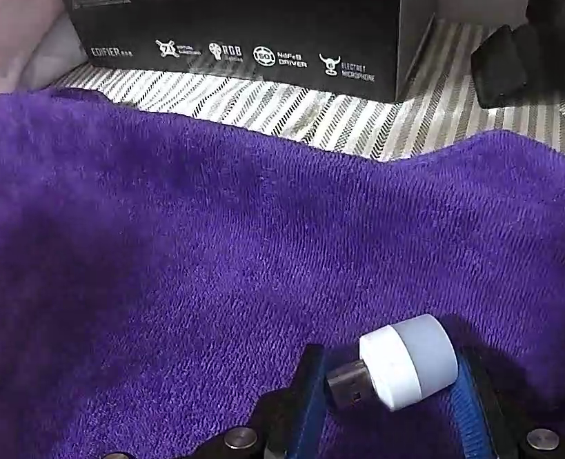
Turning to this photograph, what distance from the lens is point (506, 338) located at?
10.6cm

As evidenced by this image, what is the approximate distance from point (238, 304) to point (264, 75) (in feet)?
0.394

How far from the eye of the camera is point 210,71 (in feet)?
0.714

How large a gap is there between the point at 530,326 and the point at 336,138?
0.113m

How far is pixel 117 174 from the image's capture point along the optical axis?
17.4 centimetres

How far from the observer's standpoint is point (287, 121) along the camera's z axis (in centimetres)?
19.2

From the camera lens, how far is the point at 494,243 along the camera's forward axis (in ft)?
0.347

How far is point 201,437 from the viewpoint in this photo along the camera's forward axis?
0.395 ft

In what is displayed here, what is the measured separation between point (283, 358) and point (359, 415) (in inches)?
1.15

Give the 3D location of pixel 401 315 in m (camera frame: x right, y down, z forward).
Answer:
(0.035, 0.026, 0.122)

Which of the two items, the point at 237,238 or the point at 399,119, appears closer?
the point at 237,238

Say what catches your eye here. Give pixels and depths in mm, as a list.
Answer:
- purple towel (176, 248): 157 mm
- small white USB light (408, 363): 99 mm

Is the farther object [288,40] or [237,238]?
[288,40]

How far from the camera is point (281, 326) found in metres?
0.133

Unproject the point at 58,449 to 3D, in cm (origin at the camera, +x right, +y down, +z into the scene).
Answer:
(-8.9, 7.6, 12.7)

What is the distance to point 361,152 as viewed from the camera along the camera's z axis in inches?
6.83

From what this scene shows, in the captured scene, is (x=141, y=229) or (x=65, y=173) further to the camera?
(x=65, y=173)

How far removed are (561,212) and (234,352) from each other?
10.7 centimetres
